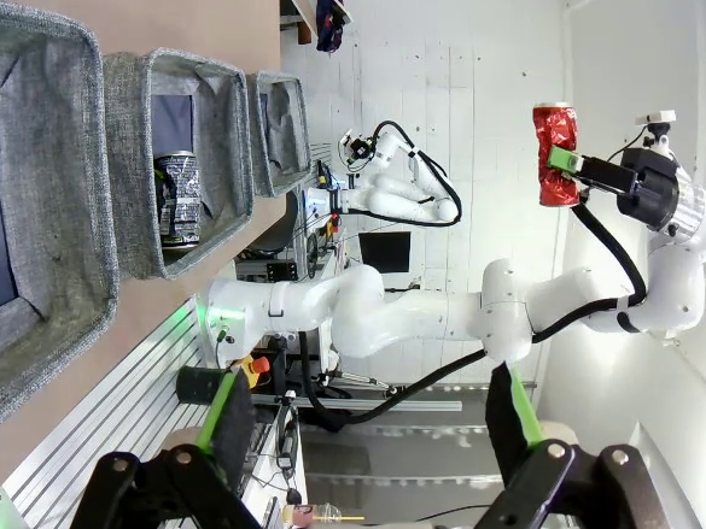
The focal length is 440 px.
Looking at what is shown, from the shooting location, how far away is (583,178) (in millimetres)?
446

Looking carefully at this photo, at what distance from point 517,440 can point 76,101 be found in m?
0.324

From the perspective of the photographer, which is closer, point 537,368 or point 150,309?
point 150,309

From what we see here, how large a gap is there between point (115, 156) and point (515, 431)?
0.372 metres

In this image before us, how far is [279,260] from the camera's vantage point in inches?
80.14

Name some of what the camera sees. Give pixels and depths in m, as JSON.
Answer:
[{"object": "white-painted brick wall", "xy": [461, 90], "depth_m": 3.361}]

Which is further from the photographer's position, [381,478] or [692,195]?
[381,478]

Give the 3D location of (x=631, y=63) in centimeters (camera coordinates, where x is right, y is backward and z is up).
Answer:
(175.8, -215.0, 126.5)

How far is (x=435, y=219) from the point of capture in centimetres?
203.3

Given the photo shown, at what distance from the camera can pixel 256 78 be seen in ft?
2.139

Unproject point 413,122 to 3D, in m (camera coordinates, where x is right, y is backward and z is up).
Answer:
(0.503, -3.481, 1.179)

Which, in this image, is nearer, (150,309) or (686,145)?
(150,309)

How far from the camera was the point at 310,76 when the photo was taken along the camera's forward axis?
3483 millimetres

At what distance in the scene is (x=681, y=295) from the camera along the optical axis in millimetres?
472

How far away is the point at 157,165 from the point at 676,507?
8.526 feet

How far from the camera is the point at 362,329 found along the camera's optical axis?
856 millimetres

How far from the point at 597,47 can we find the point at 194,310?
10.469ft

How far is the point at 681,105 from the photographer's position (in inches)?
67.72
